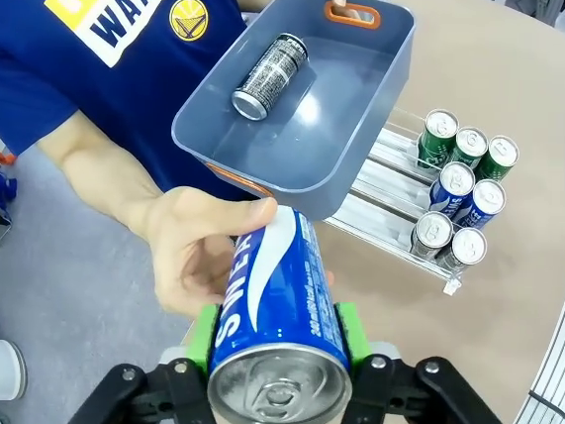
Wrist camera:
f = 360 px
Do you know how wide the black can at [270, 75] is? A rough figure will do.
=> about 5cm
